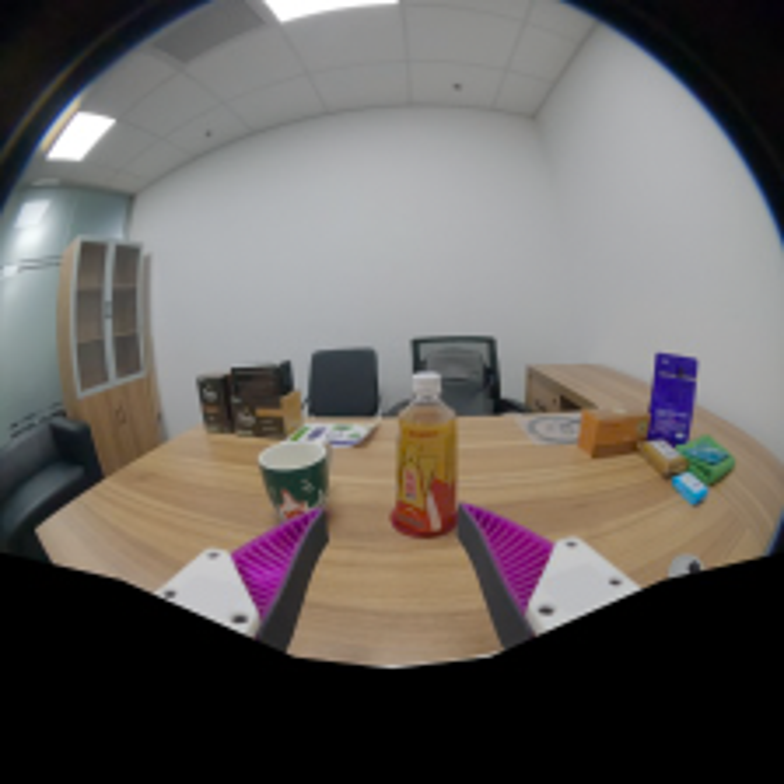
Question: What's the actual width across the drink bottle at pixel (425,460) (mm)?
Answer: 65 mm.

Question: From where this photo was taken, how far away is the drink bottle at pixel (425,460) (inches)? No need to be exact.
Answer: 13 in.

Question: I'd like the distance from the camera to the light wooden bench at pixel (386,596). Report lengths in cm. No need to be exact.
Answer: 25 cm.

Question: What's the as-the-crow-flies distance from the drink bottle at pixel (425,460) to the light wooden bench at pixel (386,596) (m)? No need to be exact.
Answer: 0.15 m.

